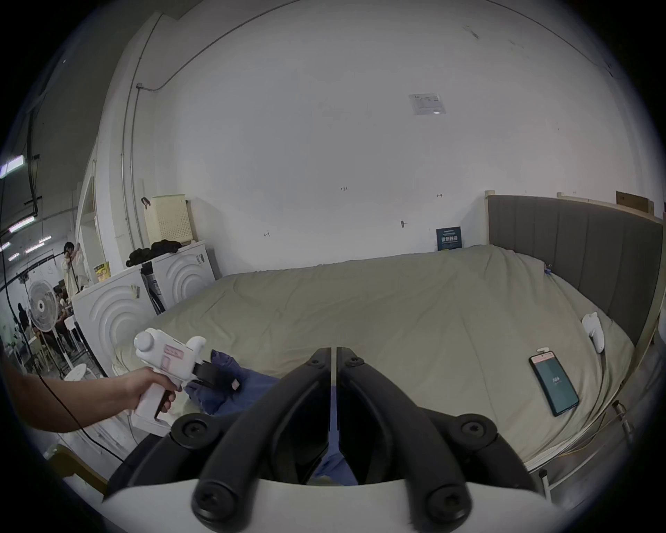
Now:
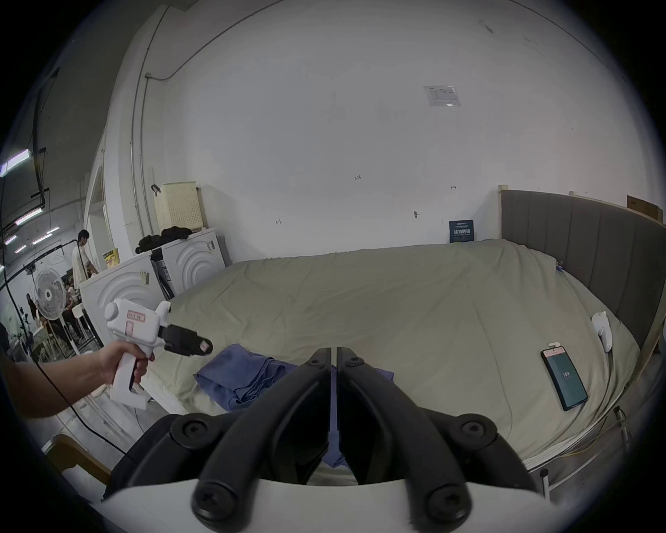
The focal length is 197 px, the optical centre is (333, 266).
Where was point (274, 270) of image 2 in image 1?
[263, 283]
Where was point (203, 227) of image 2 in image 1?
[193, 240]
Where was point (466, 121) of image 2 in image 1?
[451, 129]
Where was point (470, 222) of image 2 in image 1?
[458, 229]
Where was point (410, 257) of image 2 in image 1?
[397, 267]
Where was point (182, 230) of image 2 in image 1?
[172, 243]
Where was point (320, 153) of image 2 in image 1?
[307, 165]
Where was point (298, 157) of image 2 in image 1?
[285, 169]
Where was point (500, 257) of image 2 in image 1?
[487, 262]
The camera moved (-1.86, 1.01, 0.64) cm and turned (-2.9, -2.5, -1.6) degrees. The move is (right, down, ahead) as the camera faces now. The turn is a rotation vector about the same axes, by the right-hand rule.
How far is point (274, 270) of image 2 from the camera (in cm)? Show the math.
In image 1: (263, 283)
Lens distortion: small
Without the rotation = (263, 283) rotated by (2.9, 2.5, 1.6) degrees = (272, 271)
Parallax in x = 272 − 274 = -2 px, too small to triangulate
Depth by eye ≈ 112.7 cm
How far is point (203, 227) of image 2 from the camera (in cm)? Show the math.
In image 1: (193, 240)
Lens distortion: too large to triangulate
Depth by eye ≈ 160.7 cm
